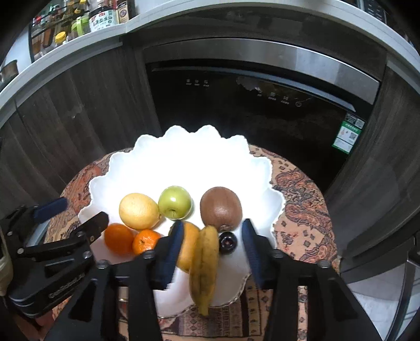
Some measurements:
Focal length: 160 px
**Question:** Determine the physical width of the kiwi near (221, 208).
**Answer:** 0.054 meters

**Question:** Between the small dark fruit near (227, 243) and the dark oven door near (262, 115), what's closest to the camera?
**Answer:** the small dark fruit

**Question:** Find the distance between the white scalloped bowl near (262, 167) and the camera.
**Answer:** 0.218 meters

